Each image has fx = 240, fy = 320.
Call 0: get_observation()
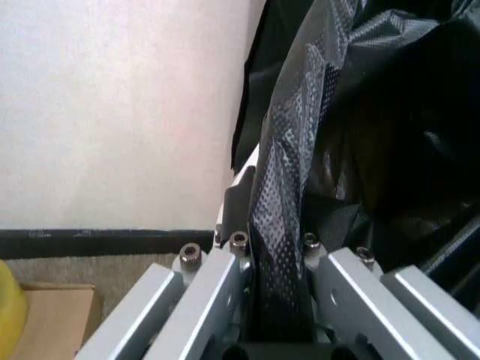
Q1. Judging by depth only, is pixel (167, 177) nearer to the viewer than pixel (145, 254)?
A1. Yep

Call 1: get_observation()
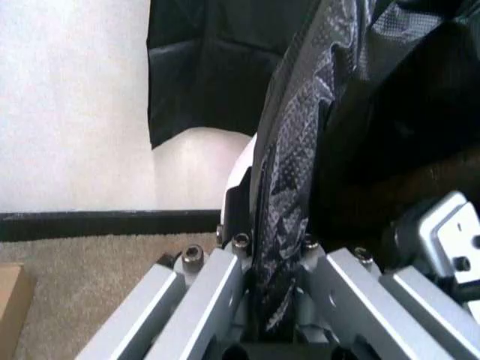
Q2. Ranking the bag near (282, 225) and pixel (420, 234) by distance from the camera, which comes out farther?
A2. That would be pixel (420, 234).

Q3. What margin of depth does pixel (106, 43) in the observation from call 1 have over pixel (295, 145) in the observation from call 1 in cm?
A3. My estimate is 24.5 centimetres.

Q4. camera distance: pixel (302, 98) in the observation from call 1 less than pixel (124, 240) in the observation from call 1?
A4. Yep

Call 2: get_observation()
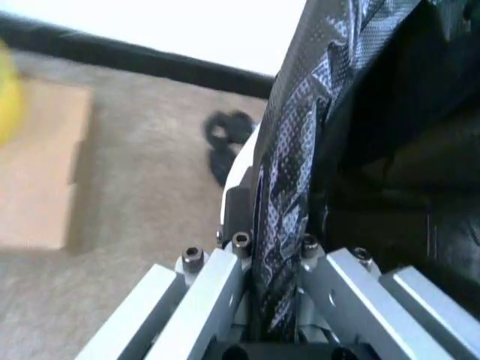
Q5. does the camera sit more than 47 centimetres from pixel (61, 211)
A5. Nope

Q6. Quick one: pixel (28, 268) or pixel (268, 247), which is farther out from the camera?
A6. Farther: pixel (28, 268)

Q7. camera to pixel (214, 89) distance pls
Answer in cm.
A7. 50.8 centimetres or so.

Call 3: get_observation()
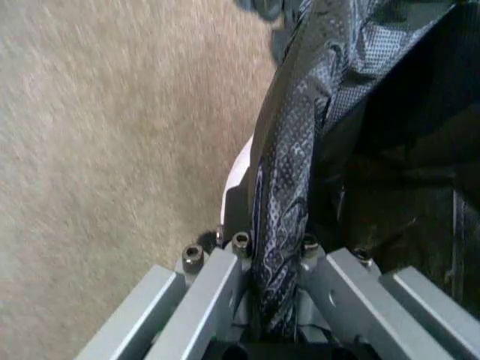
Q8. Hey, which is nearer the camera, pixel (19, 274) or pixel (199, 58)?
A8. pixel (19, 274)

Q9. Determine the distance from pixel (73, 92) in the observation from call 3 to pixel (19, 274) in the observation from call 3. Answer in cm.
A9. Close to 16.6 centimetres.

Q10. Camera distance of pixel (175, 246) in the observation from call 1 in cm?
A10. 51.5 centimetres or so.

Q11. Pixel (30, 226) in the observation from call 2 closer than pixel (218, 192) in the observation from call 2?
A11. Yep

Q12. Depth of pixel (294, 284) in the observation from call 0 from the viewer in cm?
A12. Roughly 8.7 centimetres.

